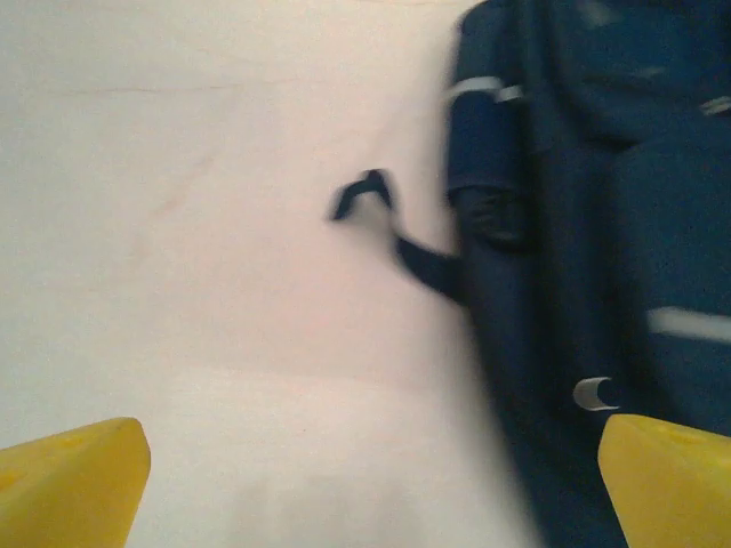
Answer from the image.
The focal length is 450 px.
<question>The spot at <531, 320> vs the spot at <70, 227>: is the first one farther from the camera?</question>
<answer>no</answer>
<question>How far back from the lens is the spot at <74, 26>?</question>
<answer>33.1 cm</answer>
<question>i need the depth for the spot at <8, 193></question>
<answer>26.5 cm</answer>
<question>What's the distance from my viewpoint to the spot at <692, 171>?</question>
<answer>21.8 cm</answer>
<question>What distance separates the spot at <70, 227> from the spot at <74, 26>?</question>
<answer>17.8 cm</answer>
<question>Does the spot at <486, 303> lie farther from the camera than the spot at <612, 89>?</question>
<answer>no</answer>
